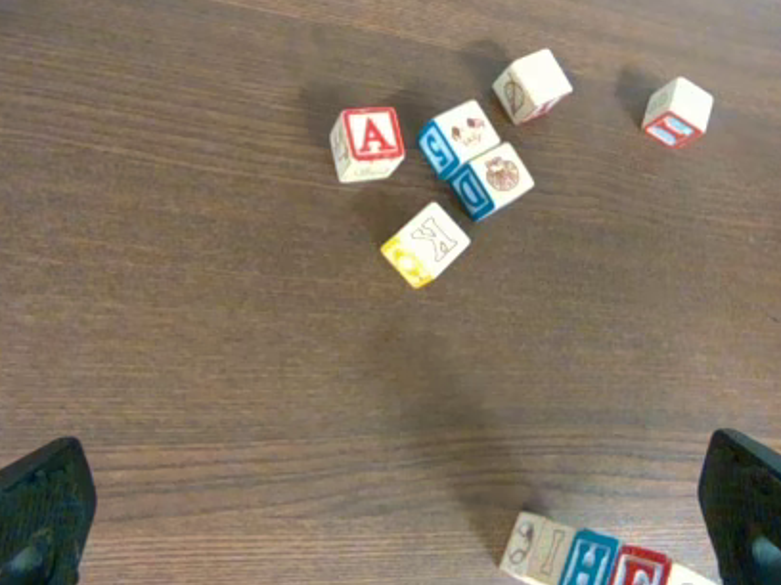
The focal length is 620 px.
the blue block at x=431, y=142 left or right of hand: right
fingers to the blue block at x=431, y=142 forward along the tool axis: 11.0 inches
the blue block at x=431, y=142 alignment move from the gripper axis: 0.7 inches to the right, 1.2 inches down
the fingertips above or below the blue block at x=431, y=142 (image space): below
